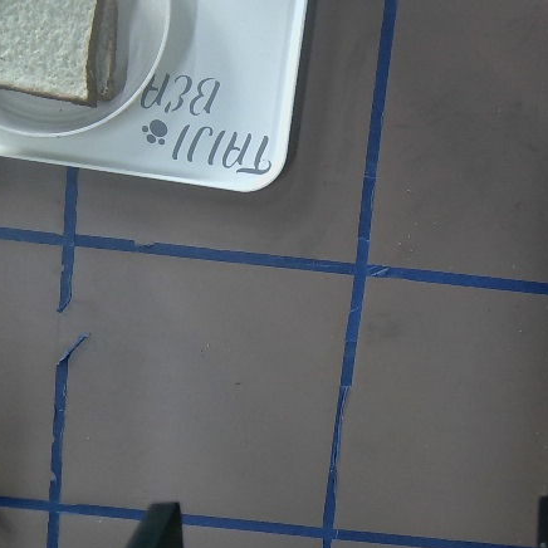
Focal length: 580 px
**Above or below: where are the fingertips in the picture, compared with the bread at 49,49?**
In the picture, the fingertips are below the bread at 49,49.

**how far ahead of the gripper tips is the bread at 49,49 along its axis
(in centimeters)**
Still 29.2 cm.

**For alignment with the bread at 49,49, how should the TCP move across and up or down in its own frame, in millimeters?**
Go 206 mm left and 212 mm up.

